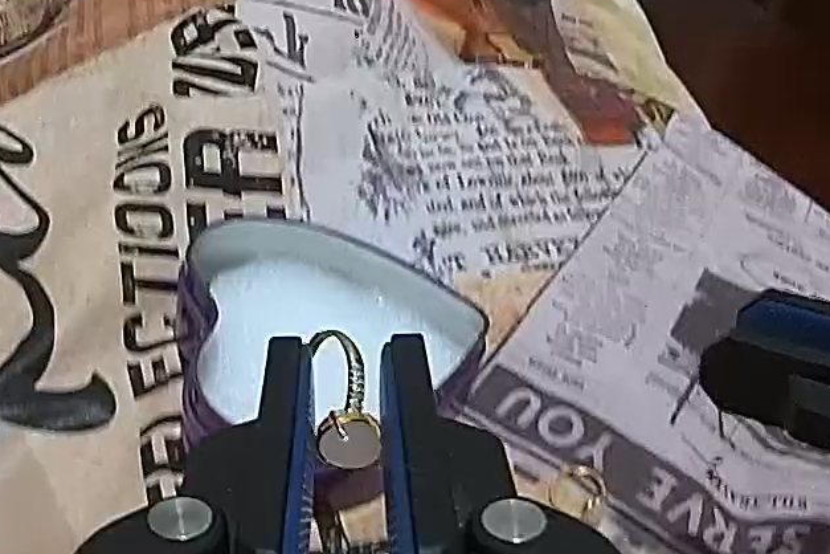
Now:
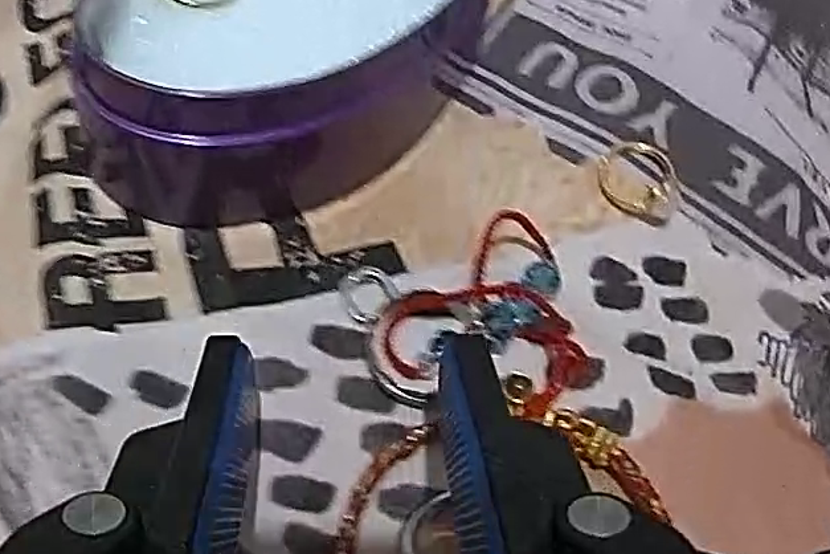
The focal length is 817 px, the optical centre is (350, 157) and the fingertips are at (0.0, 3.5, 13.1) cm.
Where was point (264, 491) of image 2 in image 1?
out of view
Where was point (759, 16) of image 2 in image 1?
[688, 360]
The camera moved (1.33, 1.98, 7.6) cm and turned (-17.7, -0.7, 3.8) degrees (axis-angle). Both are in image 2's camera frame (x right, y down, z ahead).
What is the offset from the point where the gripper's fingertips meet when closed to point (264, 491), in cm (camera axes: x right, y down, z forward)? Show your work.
In image 1: out of view, so can't triangulate
Depth ~ 12.6 cm
Right of the camera ~ -1.4 cm
Down from the camera ~ 5.5 cm
From the fingertips = (right, down, depth) - fingertips = (-1.4, 5.5, 12.6) - (0.0, 3.5, 13.1) = (-1.4, 2.0, -0.5) cm
If I closed now, would that point be between the fingertips? no
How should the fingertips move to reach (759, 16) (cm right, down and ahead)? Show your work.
In image 1: (688, 360)
Lens distortion: too large to triangulate
Depth ~ 22.1 cm
Right of the camera ~ 12.3 cm
Down from the camera ~ -4.2 cm
From the fingertips = (right, down, depth) - fingertips = (12.3, -4.2, 22.1) - (0.0, 3.5, 13.1) = (12.3, -7.7, 9.0) cm
If I closed now, would that point be between the fingertips? no
